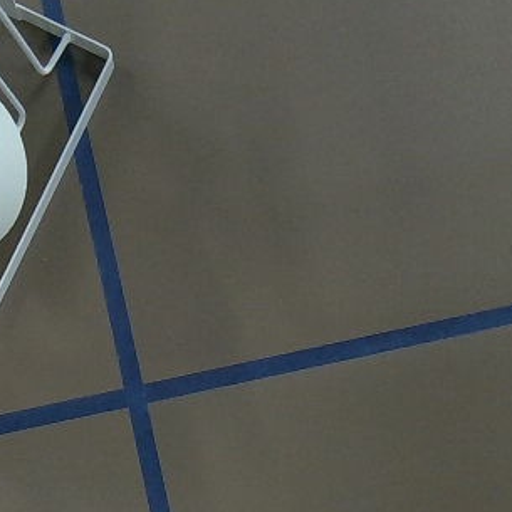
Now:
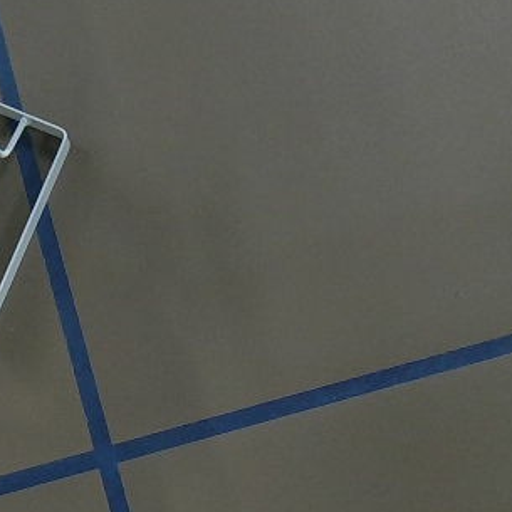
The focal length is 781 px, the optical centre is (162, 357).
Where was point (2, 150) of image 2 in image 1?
[43, 66]
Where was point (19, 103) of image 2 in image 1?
[62, 17]
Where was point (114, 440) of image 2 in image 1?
[146, 380]
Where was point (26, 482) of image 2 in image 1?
[51, 417]
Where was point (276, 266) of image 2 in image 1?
[324, 207]
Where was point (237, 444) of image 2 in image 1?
[273, 390]
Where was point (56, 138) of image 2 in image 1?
[99, 58]
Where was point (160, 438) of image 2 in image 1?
[193, 380]
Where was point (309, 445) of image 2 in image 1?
[347, 396]
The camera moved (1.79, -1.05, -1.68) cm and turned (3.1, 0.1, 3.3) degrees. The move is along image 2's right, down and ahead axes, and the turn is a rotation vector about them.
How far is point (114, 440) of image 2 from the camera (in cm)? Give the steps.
Same point in image 1: (146, 380)
Lens distortion: small
With the camera's turn undone = (146, 380) rotated by (-3.1, -0.1, -3.3) degrees = (147, 423)
Disparity in x = 147 − 114 = 33 px
Pixels from centre = 147 − 162 = -15 px
Depth = (focal length × move right − pixels from centre × move ahead) ÷ disparity = (781 × 1.79 − (-15) × (-1.68)) ÷ 33 = (1397.99 − 25.2) ÷ 33 = 1372.79 ÷ 33 = 41.6 cm
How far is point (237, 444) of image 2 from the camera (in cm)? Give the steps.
Same point in image 1: (273, 390)
Lens distortion: small
With the camera's turn undone = (273, 390) rotated by (-3.1, -0.1, -3.3) degrees = (275, 426)
Disparity in x = 275 − 237 = 38 px
Pixels from centre = 275 − 162 = 113 px
Depth = (focal length × move right − pixels from centre × move ahead) ÷ disparity = (781 × 1.79 − 113 × (-1.68)) ÷ 38 = (1397.99 − (-189.84)) ÷ 38 = 1587.83 ÷ 38 = 41.8 cm
